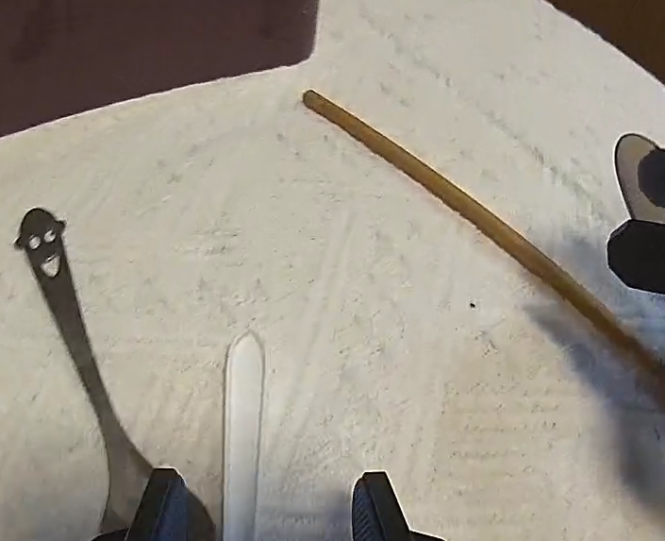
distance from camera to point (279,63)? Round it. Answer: approximately 9 inches
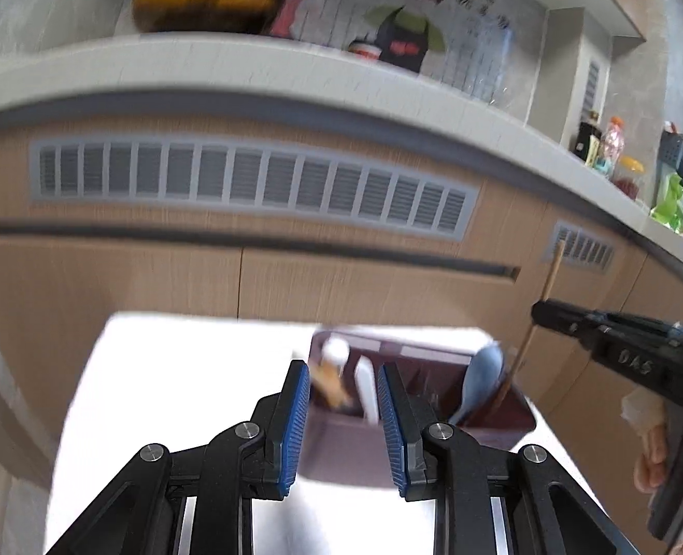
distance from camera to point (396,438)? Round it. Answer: approximately 3 inches
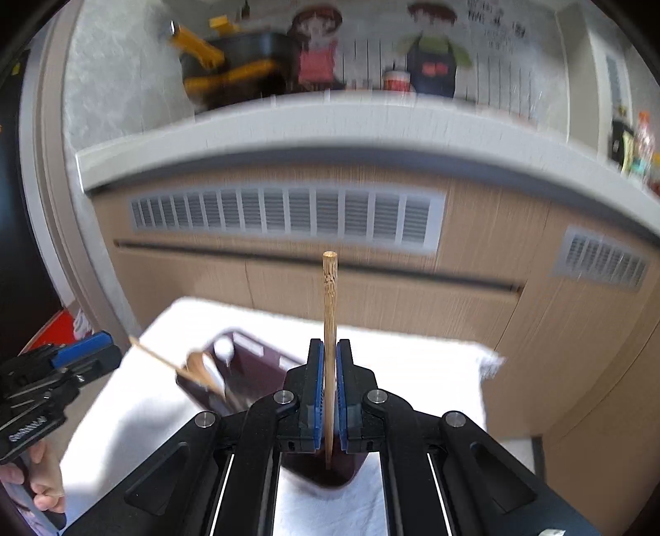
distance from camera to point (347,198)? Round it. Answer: approximately 12 inches
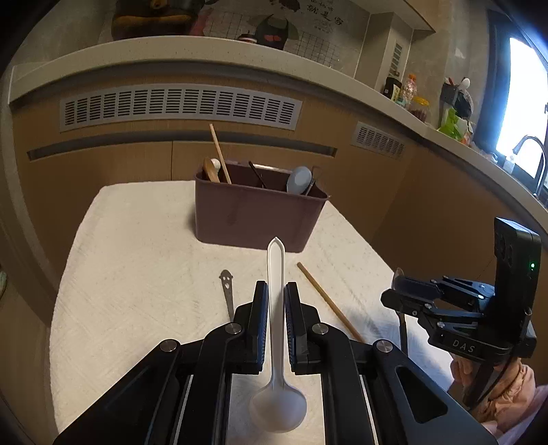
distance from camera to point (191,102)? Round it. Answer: approximately 14 inches
